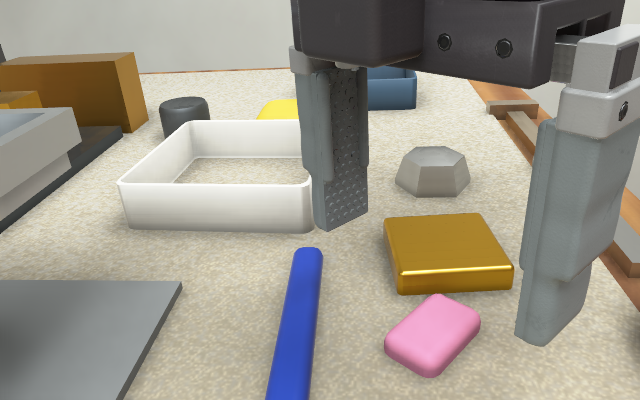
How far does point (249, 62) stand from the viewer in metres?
1.337

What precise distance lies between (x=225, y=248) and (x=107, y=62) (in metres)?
0.285

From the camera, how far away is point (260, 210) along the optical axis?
30.9 centimetres

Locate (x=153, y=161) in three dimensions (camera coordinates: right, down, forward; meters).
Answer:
(-0.124, -0.029, 0.364)

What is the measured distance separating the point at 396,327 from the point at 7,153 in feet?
0.548

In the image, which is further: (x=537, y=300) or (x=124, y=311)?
(x=124, y=311)

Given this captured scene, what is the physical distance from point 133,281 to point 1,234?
13.5 cm

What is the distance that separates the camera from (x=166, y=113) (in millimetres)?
465

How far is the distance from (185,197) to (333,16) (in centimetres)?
20.8

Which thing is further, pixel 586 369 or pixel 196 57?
pixel 196 57

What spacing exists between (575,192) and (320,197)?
0.381 ft

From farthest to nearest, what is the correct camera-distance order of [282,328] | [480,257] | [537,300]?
[480,257]
[282,328]
[537,300]

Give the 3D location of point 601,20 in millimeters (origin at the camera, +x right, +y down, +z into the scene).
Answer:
(78, -50, 136)

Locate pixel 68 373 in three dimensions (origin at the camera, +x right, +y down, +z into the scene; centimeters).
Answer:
(-10.9, 7.5, 21.1)

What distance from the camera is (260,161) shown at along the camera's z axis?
1.392 ft

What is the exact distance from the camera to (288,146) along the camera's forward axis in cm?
42.4

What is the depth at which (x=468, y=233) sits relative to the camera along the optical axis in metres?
0.276

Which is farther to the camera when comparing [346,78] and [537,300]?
[346,78]

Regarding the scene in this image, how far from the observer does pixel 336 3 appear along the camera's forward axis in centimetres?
12.8

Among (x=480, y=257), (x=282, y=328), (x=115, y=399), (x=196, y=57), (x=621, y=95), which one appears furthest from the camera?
(x=196, y=57)

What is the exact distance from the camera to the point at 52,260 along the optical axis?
301 mm

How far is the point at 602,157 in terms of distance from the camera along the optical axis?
12.4 centimetres

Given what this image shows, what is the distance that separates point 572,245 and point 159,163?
31.0 centimetres
